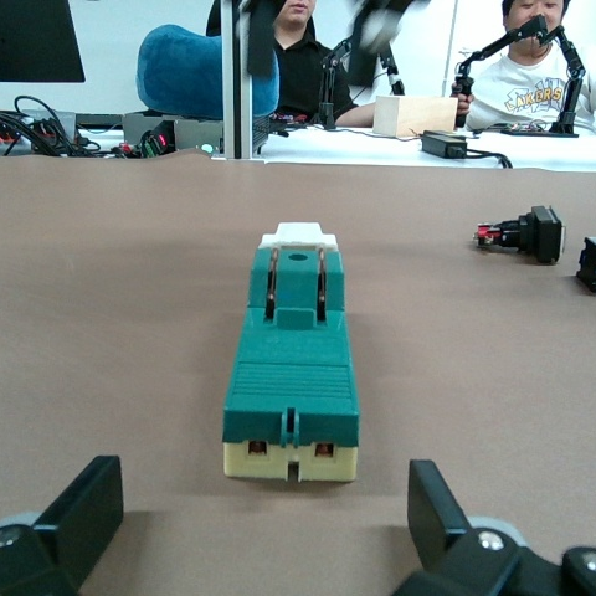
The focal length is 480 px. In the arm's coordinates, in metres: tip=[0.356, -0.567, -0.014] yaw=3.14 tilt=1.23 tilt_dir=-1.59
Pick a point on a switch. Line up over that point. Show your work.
Switch: pixel (293, 373)
Going straight down, the gripper lands at: (266, 485)
Error right in the picture ≈ 0.008 m
Error up in the picture ≈ 0.018 m
Picture right, in the arm's axes = (cos(yaw), sin(yaw)) = (cos(3.14), sin(3.14)) = (-1.000, 0.002)
Picture up, in the arm's axes = (-sin(yaw), cos(yaw)) = (-0.002, -1.000)
Move = error right * picture right + error up * picture up = 0.008 * (-1.000, 0.002) + 0.018 * (-0.002, -1.000) = (-0.008, -0.018) m
Goal = tip + move = (0.356, -0.567) + (-0.008, -0.018) = (0.348, -0.585) m
Distance to move = sqrt((-0.008)^2 + (-0.018)^2) = 0.01970 m
Lined up to begin with (within 0.02 m)? 0.01970 < 0.02, so yes
